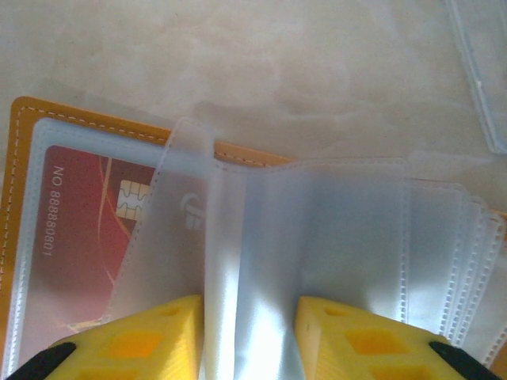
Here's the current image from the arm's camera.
To bring the jaws onto the red card seen at (87, 229) vertically in the wrist view, the gripper should travel 2 cm up.
Aiming the tool tip at the open card holder seen at (22, 175) without moving forward requires 7 cm to the left and 4 cm up.
Compared with the fingertips, the red card seen at (87, 229) sits off to the side by 5 cm to the left.
Looking down the gripper's axis, the fingertips are behind the open card holder seen at (22, 175) by 2 cm.
In the pointing direction, the distance still to close between the jaws and the red card seen at (87, 229) is 1 cm.
